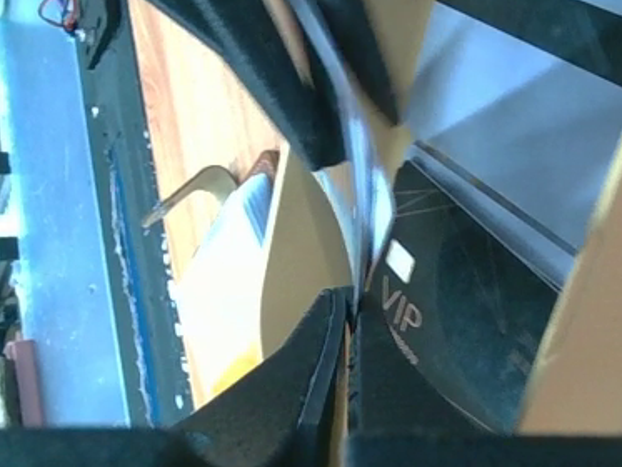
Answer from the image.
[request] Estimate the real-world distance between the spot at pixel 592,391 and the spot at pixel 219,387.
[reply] Around 219mm.
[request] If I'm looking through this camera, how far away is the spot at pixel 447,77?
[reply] Around 184mm.
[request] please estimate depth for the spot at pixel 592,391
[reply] Around 127mm.
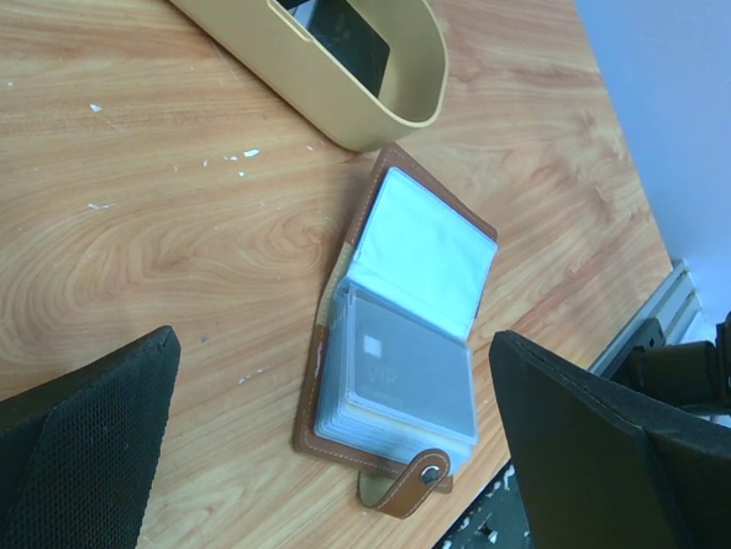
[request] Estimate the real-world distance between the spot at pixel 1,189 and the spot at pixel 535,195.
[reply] Around 387mm.
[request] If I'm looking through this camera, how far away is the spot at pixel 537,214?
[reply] Around 447mm.
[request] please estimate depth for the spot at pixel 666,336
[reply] Around 602mm.
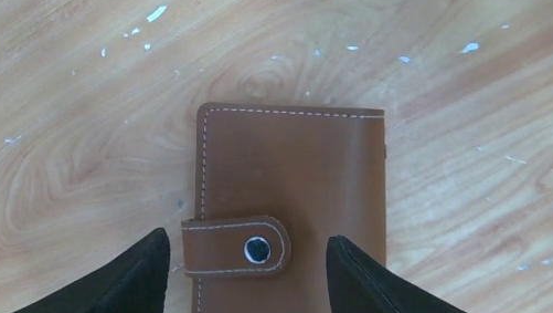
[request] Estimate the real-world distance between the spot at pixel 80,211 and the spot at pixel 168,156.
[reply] Around 44mm.
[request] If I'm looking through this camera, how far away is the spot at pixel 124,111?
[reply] Around 193mm.
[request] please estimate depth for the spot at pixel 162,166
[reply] Around 195mm.
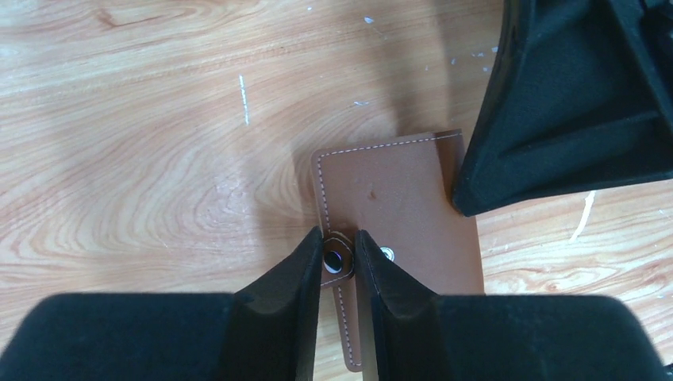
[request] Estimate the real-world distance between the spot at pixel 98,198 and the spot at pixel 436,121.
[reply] Around 166mm.
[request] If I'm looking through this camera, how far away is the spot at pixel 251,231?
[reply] Around 166mm.
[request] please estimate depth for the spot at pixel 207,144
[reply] Around 159mm.
